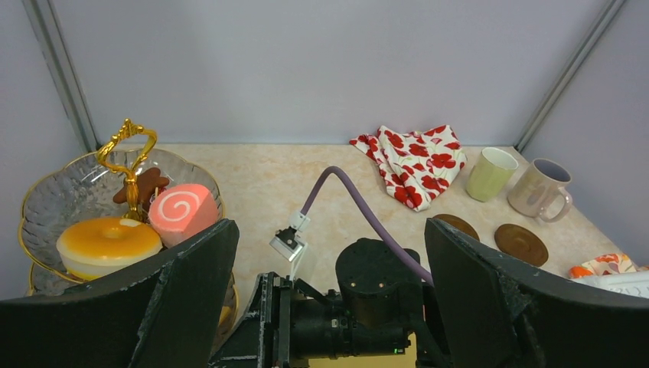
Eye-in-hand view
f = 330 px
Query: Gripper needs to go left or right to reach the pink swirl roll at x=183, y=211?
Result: left
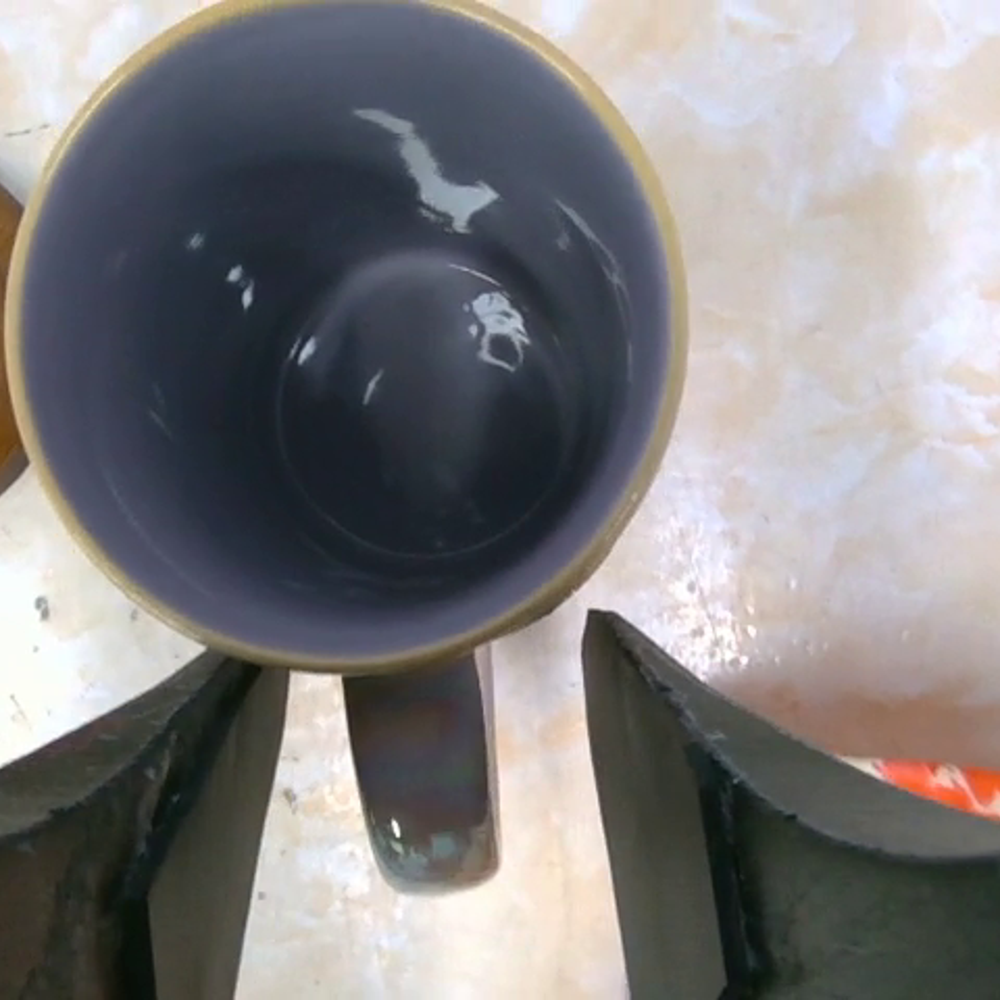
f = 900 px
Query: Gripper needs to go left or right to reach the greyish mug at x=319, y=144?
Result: left
